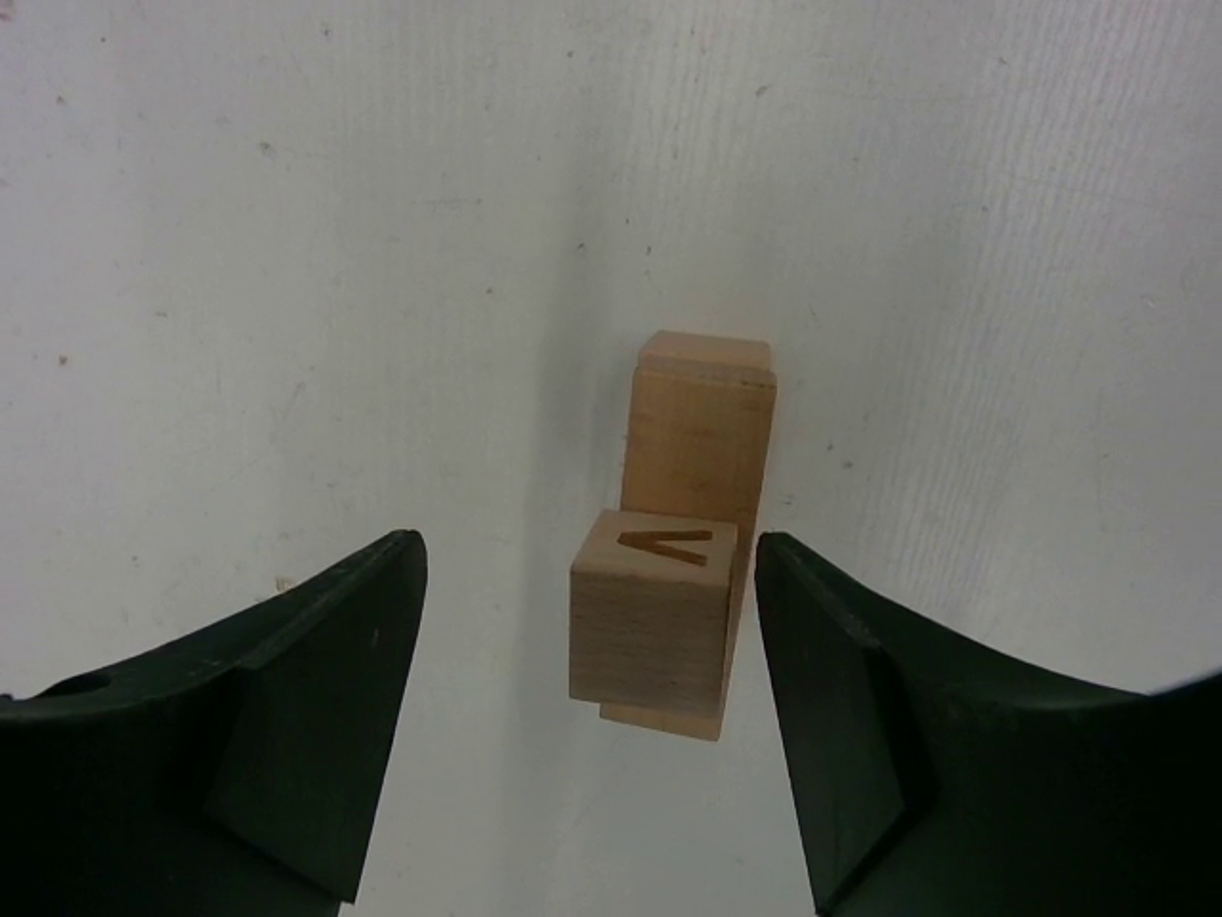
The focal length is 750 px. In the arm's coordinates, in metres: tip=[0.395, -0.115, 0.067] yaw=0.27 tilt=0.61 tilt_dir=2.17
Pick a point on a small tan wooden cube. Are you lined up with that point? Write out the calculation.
Small tan wooden cube: pixel (652, 574)
Spot straight below the gripper: (582, 587)
Error right in the image ≈ 0.015 m
Error up in the image ≈ 0.007 m
Image right, in the arm's axes = (cos(yaw), sin(yaw)) = (cos(0.27), sin(0.27)) = (0.964, 0.267)
Image up, in the arm's axes = (-sin(yaw), cos(yaw)) = (-0.267, 0.964)
Move = error right × image right + error up × image up = 0.015 × (0.964, 0.267) + 0.007 × (-0.267, 0.964) = (0.013, 0.011) m
New position = tip + move = (0.395, -0.115) + (0.013, 0.011) = (0.408, -0.104) m
Length of the move = √(0.013² + 0.011²) = 0.017 m
Lined up (within 0.02 m)? 0.017 < 0.02, so yes
